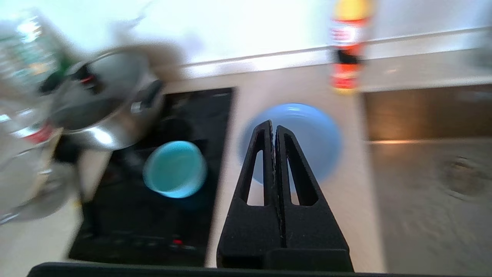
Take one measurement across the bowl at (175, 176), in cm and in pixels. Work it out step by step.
Physical span: about 12.1 cm
Edge pixels: (175, 141), (175, 199)
Span in pixels = 199 - 141 = 58 px
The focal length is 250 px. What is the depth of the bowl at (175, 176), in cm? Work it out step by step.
Distance from the camera = focal length * physical span / span in pixels = 250 * 12.1 / 58 = 52.2 cm
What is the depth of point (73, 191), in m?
0.60
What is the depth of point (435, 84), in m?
0.54
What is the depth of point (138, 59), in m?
0.64
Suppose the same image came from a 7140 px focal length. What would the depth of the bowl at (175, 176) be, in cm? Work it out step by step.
Distance from the camera = focal length * physical span / span in pixels = 7140 * 12.1 / 58 = 1489.6 cm
